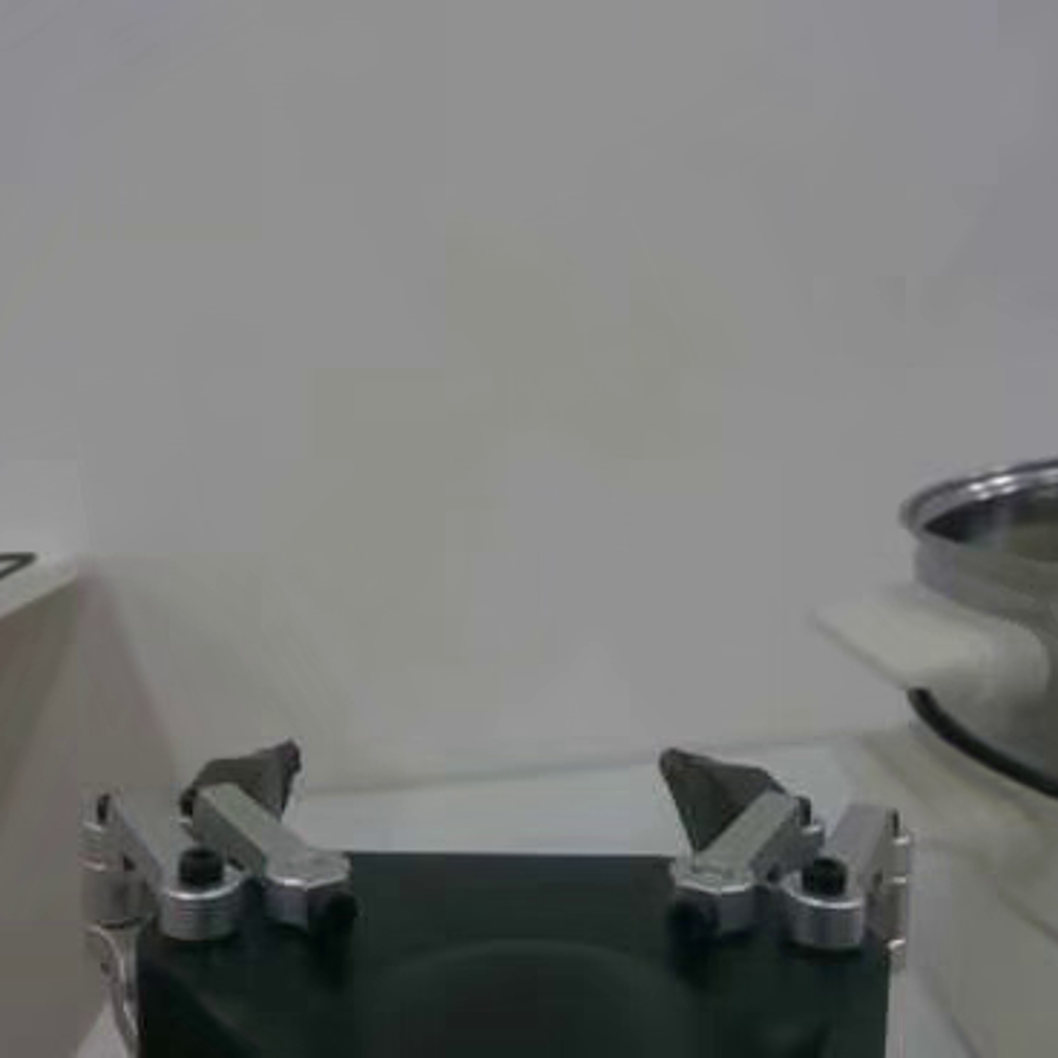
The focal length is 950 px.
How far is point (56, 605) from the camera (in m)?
0.711
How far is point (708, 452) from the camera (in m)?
0.659
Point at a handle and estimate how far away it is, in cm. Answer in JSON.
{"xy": [958, 656], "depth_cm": 30.3}
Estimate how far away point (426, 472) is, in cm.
67.6
